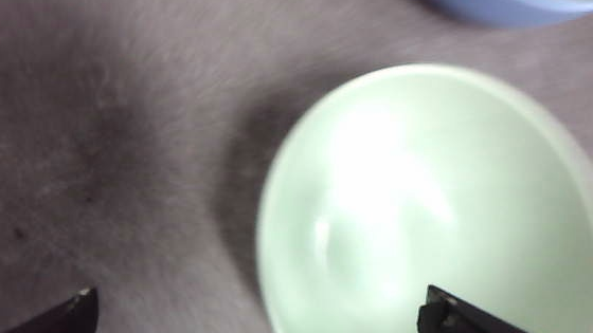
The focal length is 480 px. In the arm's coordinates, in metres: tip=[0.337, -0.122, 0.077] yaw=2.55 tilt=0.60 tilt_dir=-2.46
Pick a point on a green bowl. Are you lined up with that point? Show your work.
Green bowl: at (424, 250)
Where the gripper would land if lowered vertically: (228, 305)
Offset right in the picture: about 0.085 m
Offset up in the picture: about 0.024 m
Picture right, in the arm's axes = (cos(yaw), sin(yaw)) = (cos(2.55), sin(2.55)) = (-0.830, 0.558)
Picture up, in the arm's axes = (-sin(yaw), cos(yaw)) = (-0.558, -0.830)
Move = offset right * picture right + offset up * picture up = 0.085 * (-0.830, 0.558) + 0.024 * (-0.558, -0.830) = (-0.084, 0.028) m
New position = tip + move = (0.337, -0.122) + (-0.084, 0.028) = (0.253, -0.094) m
Distance to move = sqrt((-0.084)^2 + 0.028^2) = 0.089 m
Lined up (within 0.02 m)? 0.089 >= 0.02, so no
